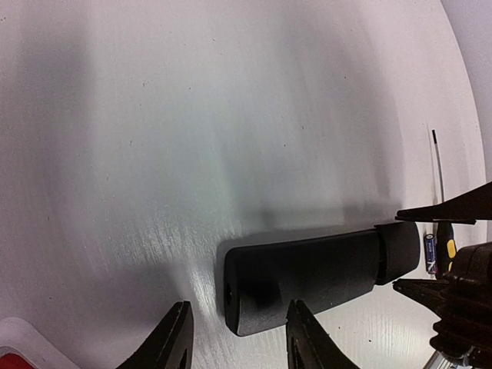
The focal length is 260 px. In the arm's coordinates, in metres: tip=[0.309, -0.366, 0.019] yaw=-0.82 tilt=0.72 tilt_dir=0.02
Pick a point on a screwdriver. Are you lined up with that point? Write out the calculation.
Screwdriver: pixel (447, 245)
Where the gripper would land if lowered vertically: (238, 315)
Offset right in the image ≈ 0.226 m
Offset up in the image ≈ -0.003 m
Image right, in the arm's axes = (cos(yaw), sin(yaw)) = (cos(-0.82), sin(-0.82)) = (0.682, -0.731)
Image up, in the arm's axes = (-sin(yaw), cos(yaw)) = (0.731, 0.682)
Move = offset right · image right + offset up · image up = 0.226 · (0.682, -0.731) + (-0.003) · (0.731, 0.682) = (0.152, -0.167) m
Target = tip + move = (0.309, -0.366) + (0.152, -0.167) = (0.461, -0.533) m
Length of the move = √(0.152² + (-0.167)²) = 0.226 m
Lined up (within 0.02 m)? 0.226 ≥ 0.02, so no
